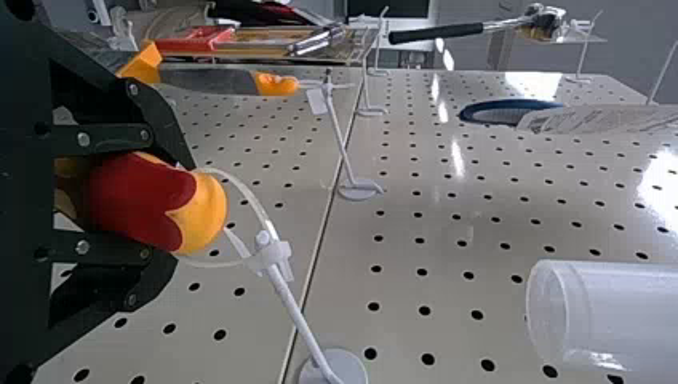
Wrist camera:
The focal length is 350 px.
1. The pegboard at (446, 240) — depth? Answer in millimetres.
243 millimetres
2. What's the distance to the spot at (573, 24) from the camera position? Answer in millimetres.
498 millimetres
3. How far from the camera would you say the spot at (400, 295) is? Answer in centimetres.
20.5 centimetres
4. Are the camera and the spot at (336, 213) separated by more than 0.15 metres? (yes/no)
yes
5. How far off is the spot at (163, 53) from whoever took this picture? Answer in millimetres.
391 millimetres
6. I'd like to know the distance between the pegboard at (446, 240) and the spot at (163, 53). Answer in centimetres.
36.7 centimetres
